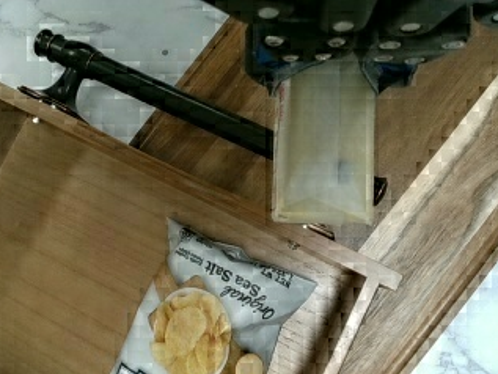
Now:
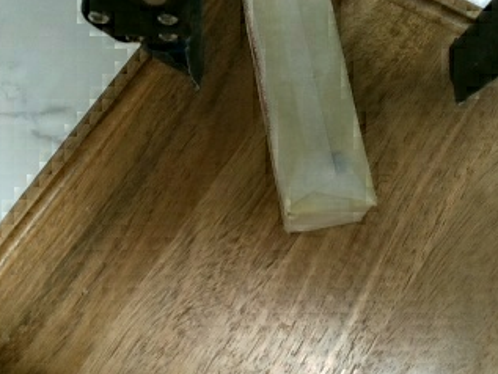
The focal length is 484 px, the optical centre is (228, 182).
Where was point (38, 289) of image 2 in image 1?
[216, 84]
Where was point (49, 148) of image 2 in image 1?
[215, 24]
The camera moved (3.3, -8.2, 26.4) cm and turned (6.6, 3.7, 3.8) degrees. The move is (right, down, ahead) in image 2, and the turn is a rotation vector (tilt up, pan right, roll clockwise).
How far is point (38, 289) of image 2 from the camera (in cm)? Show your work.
In image 1: (216, 84)
Lens distortion: small
With the camera's turn undone = (216, 84) rotated by (-6.6, -3.7, -3.8) degrees = (181, 143)
Disparity in y = 143 - 289 = -146 px
Pixels from centre = 143 - 182 = -39 px
Depth = (focal length × move down - pixels from centre × move ahead) / disparity = (484 × (-8.2) - (-39) × 26.4) / (-146) = (-3968.8 - (-1029.6)) / (-146) = -2939.2 / (-146) = 20.1 cm
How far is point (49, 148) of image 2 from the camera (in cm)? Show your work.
In image 1: (215, 24)
Lens distortion: small
With the camera's turn undone = (215, 24) rotated by (-6.6, -3.7, -3.8) degrees = (176, 85)
Disparity in x = 176 - 49 = 127 px
Pixels from centre = 176 - 228 = -52 px
Depth = (focal length × move right - pixels from centre × move ahead) / disparity = (484 × 3.3 - (-52) × 26.4) / 127 = (1597.2 - (-1372.8)) / 127 = 2970 / 127 = 23.4 cm
